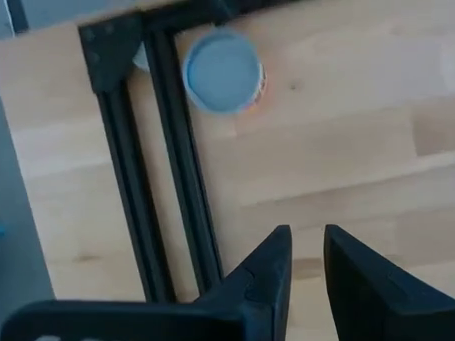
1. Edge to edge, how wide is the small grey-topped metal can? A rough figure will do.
6 cm
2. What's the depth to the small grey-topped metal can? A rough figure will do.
26 cm
